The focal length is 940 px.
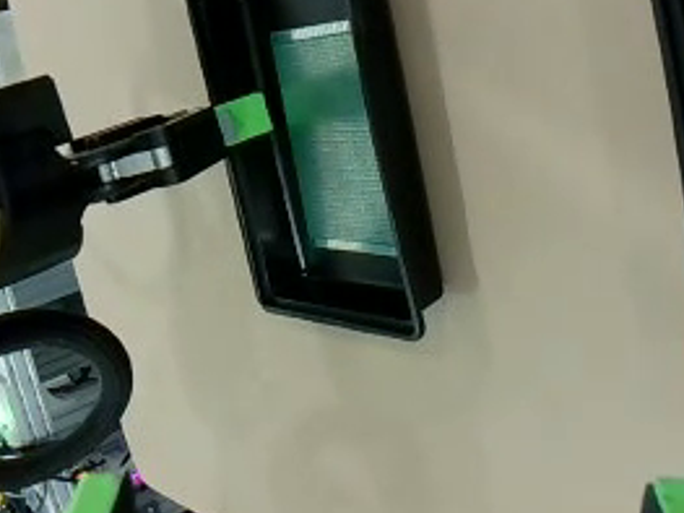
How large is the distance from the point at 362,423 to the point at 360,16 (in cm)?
25.0

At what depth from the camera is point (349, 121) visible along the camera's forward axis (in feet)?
1.51

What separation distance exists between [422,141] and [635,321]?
0.13 metres

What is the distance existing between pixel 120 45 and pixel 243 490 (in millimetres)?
342

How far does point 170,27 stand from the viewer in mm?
566

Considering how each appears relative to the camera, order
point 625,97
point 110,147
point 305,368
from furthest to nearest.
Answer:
point 305,368, point 110,147, point 625,97

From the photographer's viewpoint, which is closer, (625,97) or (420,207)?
(625,97)

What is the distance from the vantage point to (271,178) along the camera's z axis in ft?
1.68

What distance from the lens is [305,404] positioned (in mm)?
581

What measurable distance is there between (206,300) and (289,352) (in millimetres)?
92

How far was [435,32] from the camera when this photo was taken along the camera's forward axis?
1.304 feet

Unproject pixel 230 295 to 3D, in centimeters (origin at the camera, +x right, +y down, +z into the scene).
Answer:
(-7.4, 2.6, 61.0)

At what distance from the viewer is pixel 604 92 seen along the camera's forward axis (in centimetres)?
34.0

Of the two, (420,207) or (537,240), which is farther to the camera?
(420,207)

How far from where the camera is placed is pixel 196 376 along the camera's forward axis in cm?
69.0

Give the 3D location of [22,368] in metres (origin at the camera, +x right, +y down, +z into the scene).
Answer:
(-0.624, 0.219, 1.737)

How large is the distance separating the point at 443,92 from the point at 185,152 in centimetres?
12.1

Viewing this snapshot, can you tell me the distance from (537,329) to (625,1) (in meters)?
0.15

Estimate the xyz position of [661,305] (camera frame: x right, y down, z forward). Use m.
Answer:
(0.125, 0.020, 0.350)

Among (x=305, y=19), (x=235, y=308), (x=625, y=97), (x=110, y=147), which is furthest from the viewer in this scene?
(x=235, y=308)

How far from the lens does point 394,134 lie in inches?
16.18

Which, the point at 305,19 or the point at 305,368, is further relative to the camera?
the point at 305,368

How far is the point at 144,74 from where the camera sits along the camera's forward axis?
609mm
